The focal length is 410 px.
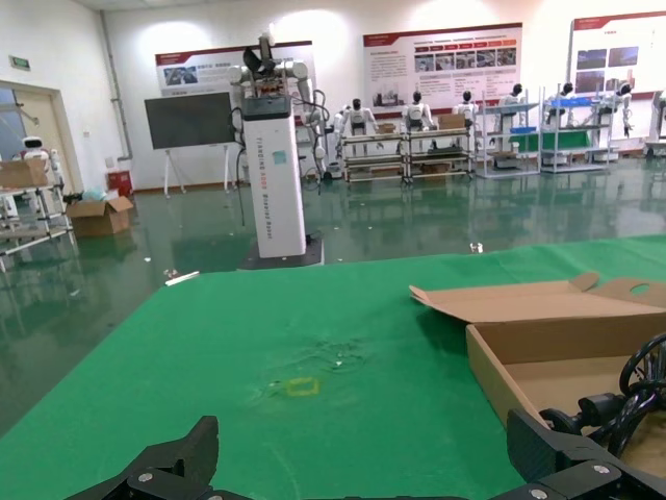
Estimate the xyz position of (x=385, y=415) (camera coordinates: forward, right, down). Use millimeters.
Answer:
(442, 60, 181)

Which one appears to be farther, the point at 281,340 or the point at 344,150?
the point at 344,150

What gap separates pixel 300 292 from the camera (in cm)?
77.8

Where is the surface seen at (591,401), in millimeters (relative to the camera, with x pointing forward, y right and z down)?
(368, 238, 140)

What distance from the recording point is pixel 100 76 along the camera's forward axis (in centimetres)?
627.1

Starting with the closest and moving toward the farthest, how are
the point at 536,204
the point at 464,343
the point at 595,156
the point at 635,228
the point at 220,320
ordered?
the point at 464,343 < the point at 220,320 < the point at 635,228 < the point at 536,204 < the point at 595,156

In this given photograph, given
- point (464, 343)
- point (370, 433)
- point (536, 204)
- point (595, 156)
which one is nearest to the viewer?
point (370, 433)

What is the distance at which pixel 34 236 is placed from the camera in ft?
14.689

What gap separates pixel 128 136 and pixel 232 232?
370.6 centimetres

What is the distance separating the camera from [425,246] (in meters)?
3.304

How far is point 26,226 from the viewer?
4434mm

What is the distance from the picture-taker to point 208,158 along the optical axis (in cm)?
648.2

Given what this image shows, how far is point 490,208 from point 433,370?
401.1 centimetres

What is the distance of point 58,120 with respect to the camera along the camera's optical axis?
18.508 ft

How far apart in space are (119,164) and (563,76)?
23.489ft

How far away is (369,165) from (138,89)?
3900 millimetres

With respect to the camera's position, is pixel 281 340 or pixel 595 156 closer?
pixel 281 340

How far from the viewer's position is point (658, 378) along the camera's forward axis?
15.45 inches

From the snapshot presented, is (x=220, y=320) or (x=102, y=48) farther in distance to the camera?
(x=102, y=48)

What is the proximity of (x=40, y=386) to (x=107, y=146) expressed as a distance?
542.0 centimetres

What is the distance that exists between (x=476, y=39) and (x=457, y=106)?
1089mm

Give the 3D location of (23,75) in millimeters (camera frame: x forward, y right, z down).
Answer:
(5029, -3820, -2146)

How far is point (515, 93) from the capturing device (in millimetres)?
6118
